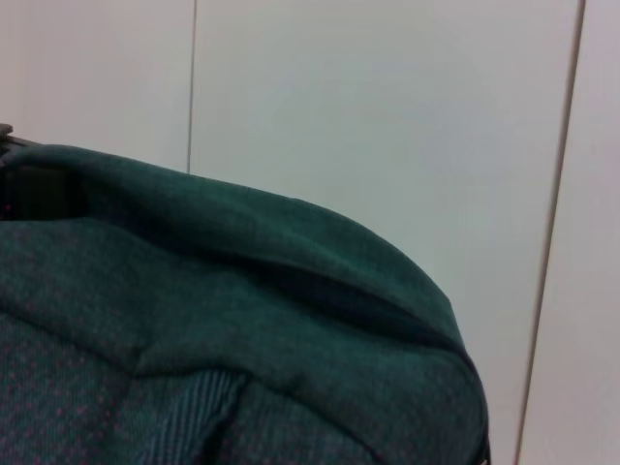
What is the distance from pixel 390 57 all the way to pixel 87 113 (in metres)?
0.43

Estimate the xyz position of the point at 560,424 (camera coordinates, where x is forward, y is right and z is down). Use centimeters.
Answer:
(35.2, 14.5, 11.3)

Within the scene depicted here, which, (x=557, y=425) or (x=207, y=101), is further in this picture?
(x=207, y=101)

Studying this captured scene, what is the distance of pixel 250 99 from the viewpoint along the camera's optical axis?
51.1 cm

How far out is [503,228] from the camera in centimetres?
36.7

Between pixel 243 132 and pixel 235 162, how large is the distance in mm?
28

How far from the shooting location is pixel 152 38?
1.976ft

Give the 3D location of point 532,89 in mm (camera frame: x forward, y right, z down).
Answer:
(351, 128, -86)

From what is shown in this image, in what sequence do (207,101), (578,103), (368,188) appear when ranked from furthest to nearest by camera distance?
(207,101), (368,188), (578,103)

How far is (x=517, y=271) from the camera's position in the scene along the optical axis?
0.36m

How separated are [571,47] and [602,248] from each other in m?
0.12

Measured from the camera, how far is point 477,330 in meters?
0.38

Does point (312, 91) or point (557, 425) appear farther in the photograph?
point (312, 91)

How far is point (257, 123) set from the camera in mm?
507

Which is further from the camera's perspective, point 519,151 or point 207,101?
point 207,101

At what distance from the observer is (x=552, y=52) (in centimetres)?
34.2

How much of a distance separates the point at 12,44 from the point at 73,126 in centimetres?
20.6

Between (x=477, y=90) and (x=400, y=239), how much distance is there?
112mm

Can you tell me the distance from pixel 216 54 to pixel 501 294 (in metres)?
0.33

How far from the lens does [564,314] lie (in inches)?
13.68

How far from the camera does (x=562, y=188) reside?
344mm

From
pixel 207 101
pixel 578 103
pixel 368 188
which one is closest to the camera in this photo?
pixel 578 103

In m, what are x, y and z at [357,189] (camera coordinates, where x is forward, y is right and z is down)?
(0.438, 0.031, -0.034)
